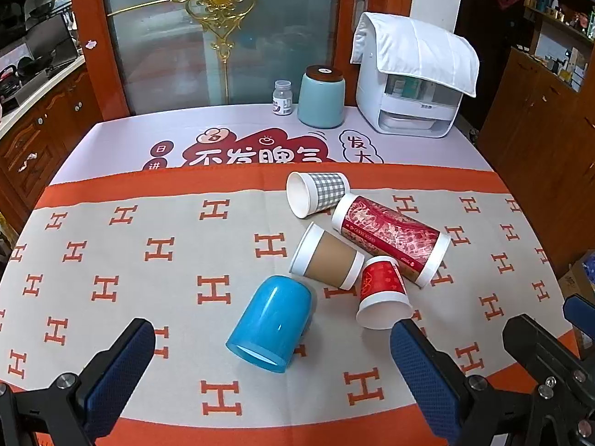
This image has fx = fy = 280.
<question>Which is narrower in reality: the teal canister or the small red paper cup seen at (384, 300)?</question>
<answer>small red paper cup</answer>
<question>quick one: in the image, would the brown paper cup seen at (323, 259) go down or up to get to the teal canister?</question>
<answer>up</answer>
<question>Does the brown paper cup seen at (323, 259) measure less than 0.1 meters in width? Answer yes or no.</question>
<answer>yes</answer>
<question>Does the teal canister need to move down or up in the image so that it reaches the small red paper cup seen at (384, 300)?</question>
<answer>down</answer>
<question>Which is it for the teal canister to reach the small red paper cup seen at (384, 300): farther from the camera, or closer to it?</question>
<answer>closer</answer>
